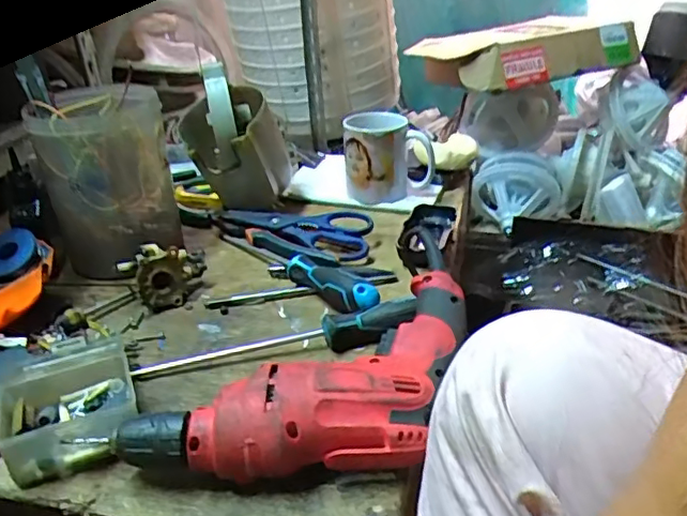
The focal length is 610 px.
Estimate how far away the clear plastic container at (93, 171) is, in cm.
65.2
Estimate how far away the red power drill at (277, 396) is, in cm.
47.2
